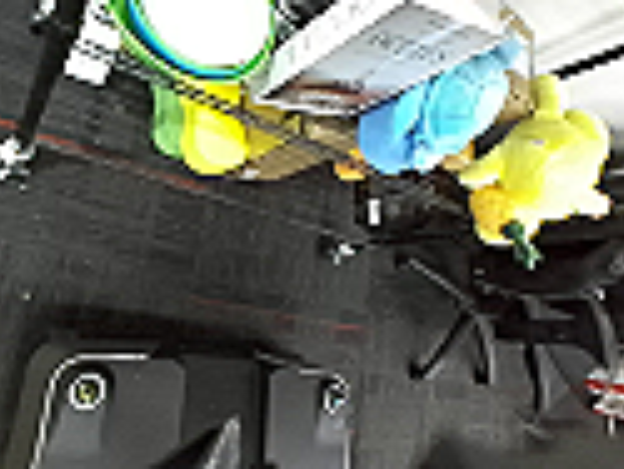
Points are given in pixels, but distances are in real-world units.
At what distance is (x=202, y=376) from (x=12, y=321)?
1.329 ft

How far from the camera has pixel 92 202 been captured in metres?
1.007

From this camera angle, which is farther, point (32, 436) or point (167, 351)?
point (167, 351)

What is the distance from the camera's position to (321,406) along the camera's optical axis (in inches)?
39.28

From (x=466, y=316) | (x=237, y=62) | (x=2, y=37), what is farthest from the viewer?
(x=466, y=316)

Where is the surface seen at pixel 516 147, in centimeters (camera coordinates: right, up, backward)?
(35.0, 14.9, -78.5)

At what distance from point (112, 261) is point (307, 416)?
0.566 metres

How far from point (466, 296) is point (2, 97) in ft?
4.957

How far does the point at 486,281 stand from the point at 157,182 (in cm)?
97.1

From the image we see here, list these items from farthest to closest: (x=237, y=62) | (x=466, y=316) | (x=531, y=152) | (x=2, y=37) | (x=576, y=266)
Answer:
(x=466, y=316), (x=576, y=266), (x=2, y=37), (x=531, y=152), (x=237, y=62)

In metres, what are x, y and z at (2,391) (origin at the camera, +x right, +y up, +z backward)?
(-0.618, -0.314, -0.854)

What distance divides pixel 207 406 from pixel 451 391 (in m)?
1.187

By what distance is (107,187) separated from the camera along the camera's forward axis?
3.386 ft

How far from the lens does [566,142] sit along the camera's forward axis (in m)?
0.765

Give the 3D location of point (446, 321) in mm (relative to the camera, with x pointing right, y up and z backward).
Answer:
(530, -346, -1780)

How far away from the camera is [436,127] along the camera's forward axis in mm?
664

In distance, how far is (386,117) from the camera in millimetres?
678

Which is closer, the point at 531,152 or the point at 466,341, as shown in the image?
the point at 531,152

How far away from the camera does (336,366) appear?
55.30 inches

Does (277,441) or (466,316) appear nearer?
(277,441)

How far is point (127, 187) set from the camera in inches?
41.79

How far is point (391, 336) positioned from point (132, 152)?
1.040 meters

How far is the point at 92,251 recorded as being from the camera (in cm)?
99.4
